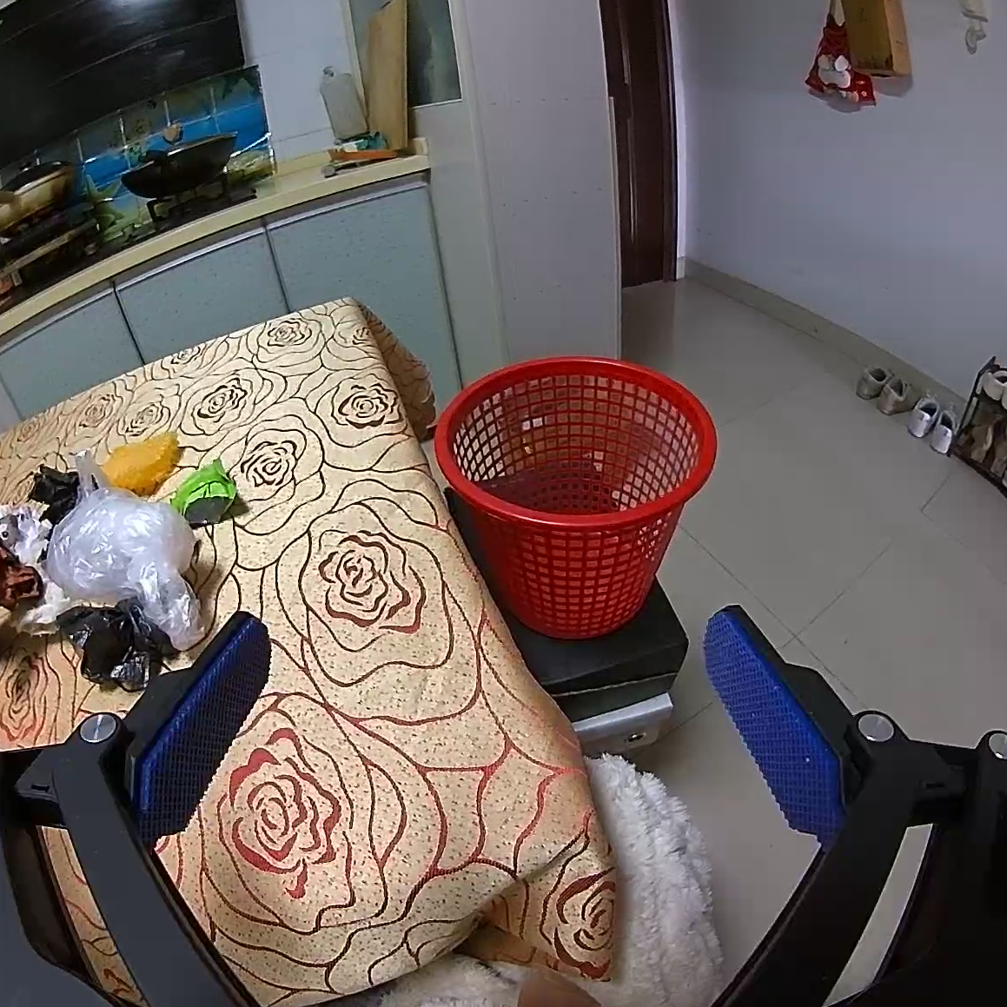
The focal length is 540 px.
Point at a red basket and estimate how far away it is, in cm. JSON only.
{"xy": [574, 464], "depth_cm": 51.1}
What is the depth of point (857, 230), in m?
1.411
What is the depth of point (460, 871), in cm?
16.7
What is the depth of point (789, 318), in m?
1.875
